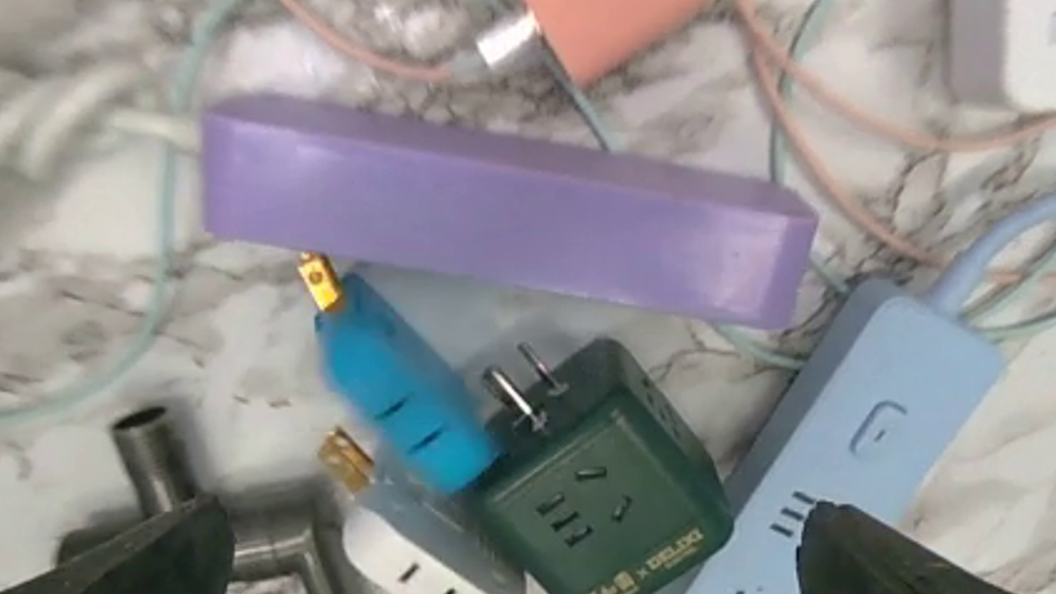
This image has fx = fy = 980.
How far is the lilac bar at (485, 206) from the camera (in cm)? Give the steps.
Physical size ≈ 15.3 cm
Edges: (204, 158), (805, 261)
Size in the image = sqrt((805 - 204)^2 + (261 - 158)^2) = 610 px
Depth = focal length * physical size / size in the image = 980 * 15.3 / 610 = 24.6 cm
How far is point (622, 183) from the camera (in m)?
0.246
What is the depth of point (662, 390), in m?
0.319
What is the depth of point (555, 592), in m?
0.279
